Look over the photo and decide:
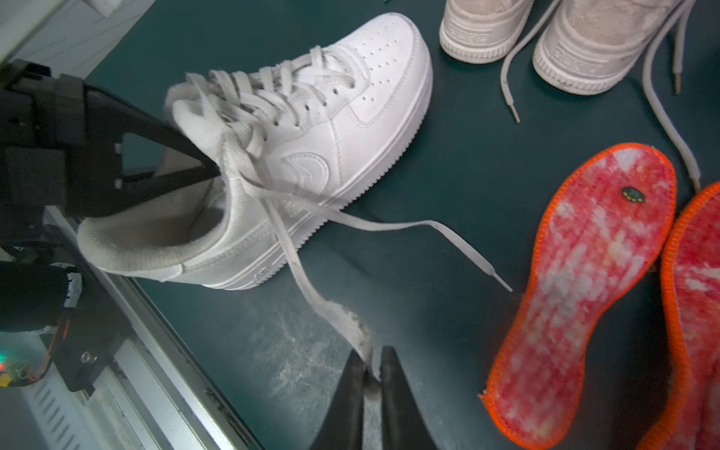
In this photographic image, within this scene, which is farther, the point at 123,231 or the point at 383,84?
the point at 383,84

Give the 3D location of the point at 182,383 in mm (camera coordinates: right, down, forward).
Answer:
(-171, 142, 237)

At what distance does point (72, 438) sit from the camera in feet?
0.795

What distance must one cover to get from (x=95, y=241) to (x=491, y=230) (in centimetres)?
27.3

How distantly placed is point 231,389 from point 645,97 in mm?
453

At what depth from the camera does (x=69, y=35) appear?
414mm

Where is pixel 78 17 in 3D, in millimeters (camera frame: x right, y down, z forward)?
(-469, -312, 413)

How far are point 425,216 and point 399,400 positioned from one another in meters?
0.180

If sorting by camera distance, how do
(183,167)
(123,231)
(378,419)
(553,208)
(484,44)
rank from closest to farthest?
(378,419)
(123,231)
(183,167)
(553,208)
(484,44)

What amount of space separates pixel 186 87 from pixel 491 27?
0.847 ft

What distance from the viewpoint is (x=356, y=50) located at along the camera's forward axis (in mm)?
195

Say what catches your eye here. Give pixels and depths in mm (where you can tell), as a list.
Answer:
- outer insole (698, 312)
- inner insole (584, 272): 188 mm

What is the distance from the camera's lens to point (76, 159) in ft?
0.412

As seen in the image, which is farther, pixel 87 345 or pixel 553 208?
pixel 87 345

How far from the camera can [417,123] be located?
22.1 cm

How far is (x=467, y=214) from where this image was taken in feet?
0.756

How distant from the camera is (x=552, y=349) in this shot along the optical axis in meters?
0.181

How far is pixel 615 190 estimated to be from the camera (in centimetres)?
20.6
